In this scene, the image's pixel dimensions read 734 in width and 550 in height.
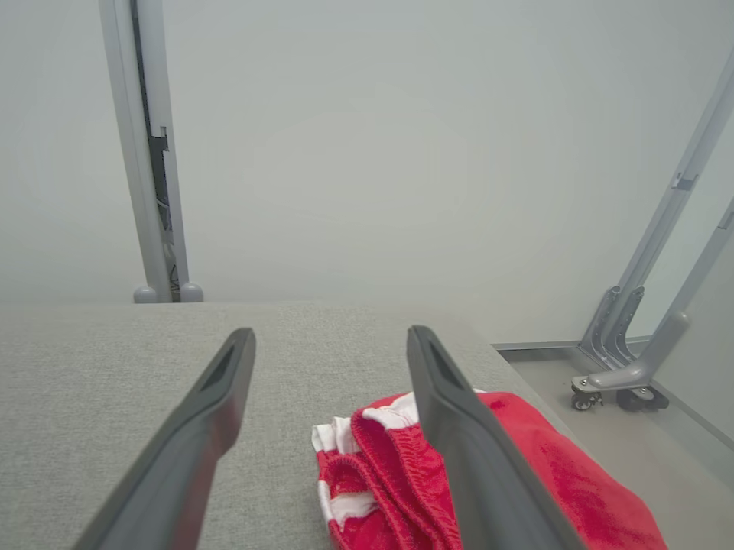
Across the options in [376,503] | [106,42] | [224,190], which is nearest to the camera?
[376,503]

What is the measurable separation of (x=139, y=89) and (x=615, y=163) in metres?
0.846

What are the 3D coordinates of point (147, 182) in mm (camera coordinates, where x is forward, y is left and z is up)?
(575, 347, 148)

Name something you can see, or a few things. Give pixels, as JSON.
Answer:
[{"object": "garment", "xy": [549, 473]}]

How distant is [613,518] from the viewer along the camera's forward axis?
192 mm

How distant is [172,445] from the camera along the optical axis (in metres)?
0.062

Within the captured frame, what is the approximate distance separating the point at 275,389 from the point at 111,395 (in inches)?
4.52

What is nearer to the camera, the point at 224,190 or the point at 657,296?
the point at 224,190

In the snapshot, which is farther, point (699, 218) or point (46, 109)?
point (699, 218)

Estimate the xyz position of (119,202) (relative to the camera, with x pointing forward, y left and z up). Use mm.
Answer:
(570, 392, 117)

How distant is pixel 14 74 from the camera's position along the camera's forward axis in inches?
18.31

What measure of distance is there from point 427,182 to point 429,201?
1.42 inches

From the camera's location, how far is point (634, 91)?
734mm

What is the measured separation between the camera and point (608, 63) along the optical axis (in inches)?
27.47

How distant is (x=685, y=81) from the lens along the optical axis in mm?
751

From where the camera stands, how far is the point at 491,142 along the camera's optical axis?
2.313 ft

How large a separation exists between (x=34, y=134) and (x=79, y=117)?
0.070 m

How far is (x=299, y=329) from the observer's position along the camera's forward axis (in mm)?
362
